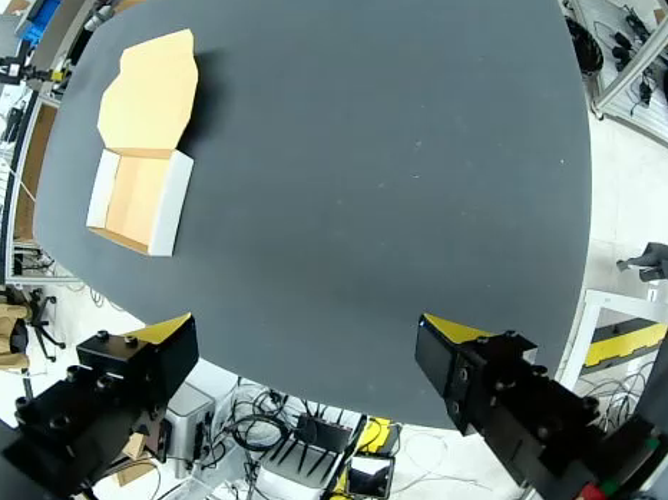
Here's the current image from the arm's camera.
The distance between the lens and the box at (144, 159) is 40.2 cm.
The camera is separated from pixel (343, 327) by 31.7 cm.
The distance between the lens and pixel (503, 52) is 26.9 cm.
